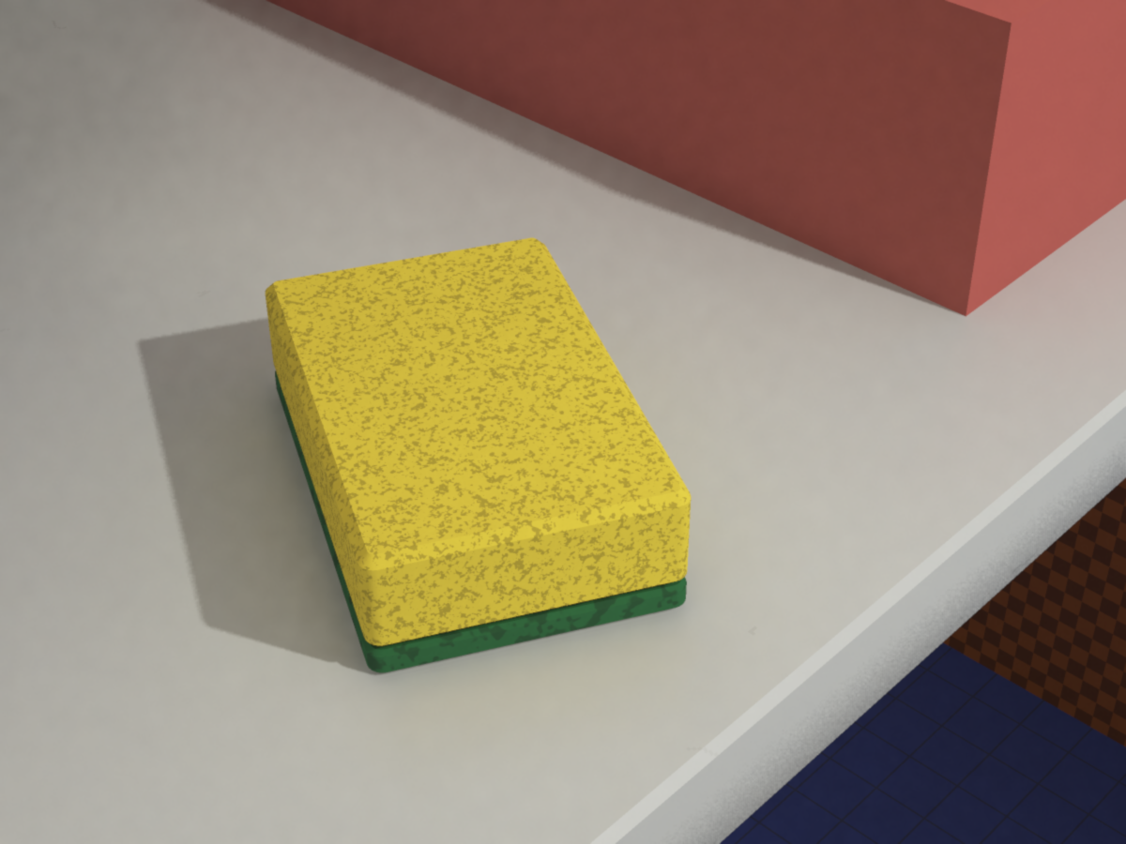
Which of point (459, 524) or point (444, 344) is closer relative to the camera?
point (459, 524)

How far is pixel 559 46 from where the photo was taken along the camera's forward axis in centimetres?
49.3

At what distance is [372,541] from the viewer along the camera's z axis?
330 millimetres

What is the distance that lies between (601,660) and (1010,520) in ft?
0.327

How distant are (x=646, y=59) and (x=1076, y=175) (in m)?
0.111

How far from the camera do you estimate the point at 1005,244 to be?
0.436 m

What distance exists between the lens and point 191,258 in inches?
18.05

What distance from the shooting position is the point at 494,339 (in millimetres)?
380

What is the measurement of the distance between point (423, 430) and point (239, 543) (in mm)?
48

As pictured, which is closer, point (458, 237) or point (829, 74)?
point (829, 74)

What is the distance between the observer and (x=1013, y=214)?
43.3 centimetres

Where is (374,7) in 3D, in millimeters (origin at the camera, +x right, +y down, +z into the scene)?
(-55, -122, 541)

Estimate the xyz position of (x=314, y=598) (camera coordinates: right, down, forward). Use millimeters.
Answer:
(-48, 34, 360)

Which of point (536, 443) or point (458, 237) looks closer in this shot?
point (536, 443)

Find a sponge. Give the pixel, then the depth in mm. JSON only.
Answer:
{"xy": [473, 454], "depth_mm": 350}

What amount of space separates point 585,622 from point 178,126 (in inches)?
9.07

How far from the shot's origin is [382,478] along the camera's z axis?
34.4 cm

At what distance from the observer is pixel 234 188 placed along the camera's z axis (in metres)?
0.486
